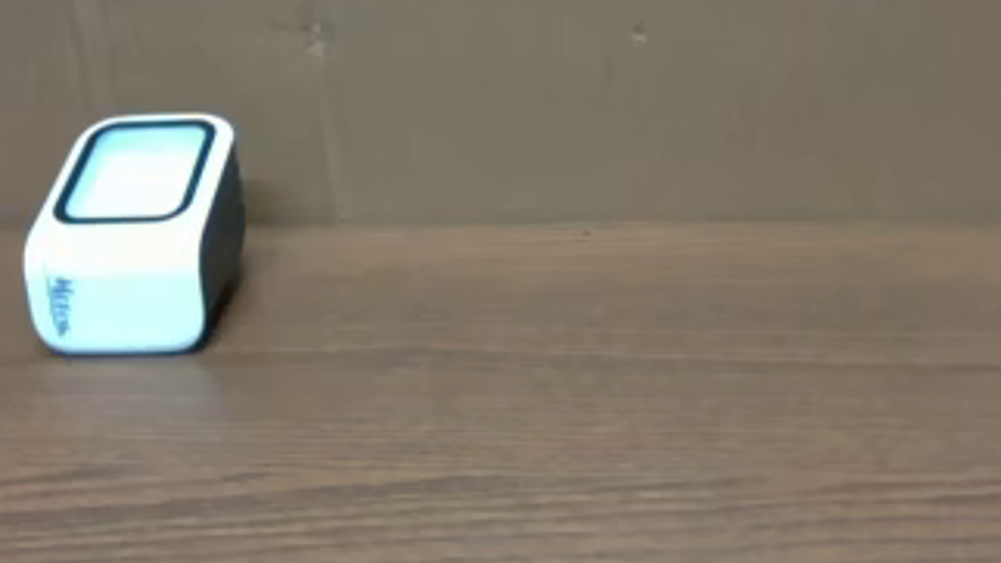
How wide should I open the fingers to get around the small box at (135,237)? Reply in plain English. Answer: Around 10.6 cm, I'd say.
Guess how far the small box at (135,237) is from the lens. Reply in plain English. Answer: The depth is 49.7 cm.
